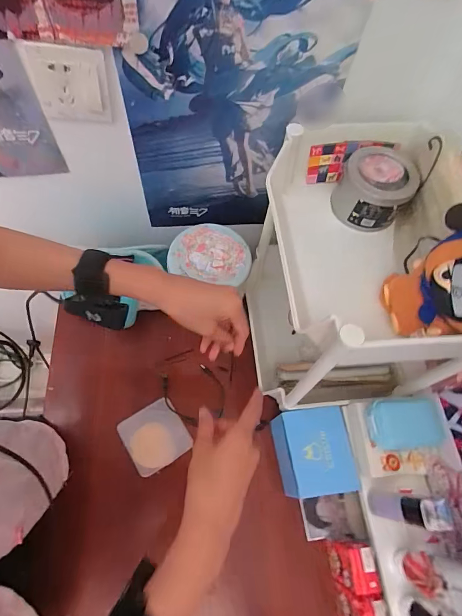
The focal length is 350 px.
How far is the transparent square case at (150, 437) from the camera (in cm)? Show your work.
Endpoints: (128, 454), (182, 420)
Actual size ≈ 10.3 cm
Apparent size = sqrt((182 - 128)^2 + (454 - 420)^2) = 64 px
Depth = focal length * actual size / apparent size = 350 * 10.3 / 64 = 56.3 cm
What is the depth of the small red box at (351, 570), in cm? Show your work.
Endpoints: (356, 543), (356, 597)
Actual size ≈ 7.4 cm
Apparent size = 597 - 543 = 54 px
Depth = focal length * actual size / apparent size = 350 * 7.4 / 54 = 48.0 cm
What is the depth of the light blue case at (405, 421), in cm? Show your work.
Endpoints: (366, 427), (444, 423)
Actual size ≈ 10.3 cm
Apparent size = sqrt((444 - 366)^2 + (427 - 423)^2) = 78 px
Depth = focal length * actual size / apparent size = 350 * 10.3 / 78 = 46.2 cm
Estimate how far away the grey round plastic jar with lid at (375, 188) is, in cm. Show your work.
Endpoints: (333, 189), (418, 188)
Actual size ≈ 11.0 cm
Apparent size = sqrt((418 - 333)^2 + (189 - 188)^2) = 85 px
Depth = focal length * actual size / apparent size = 350 * 11.0 / 85 = 45.3 cm
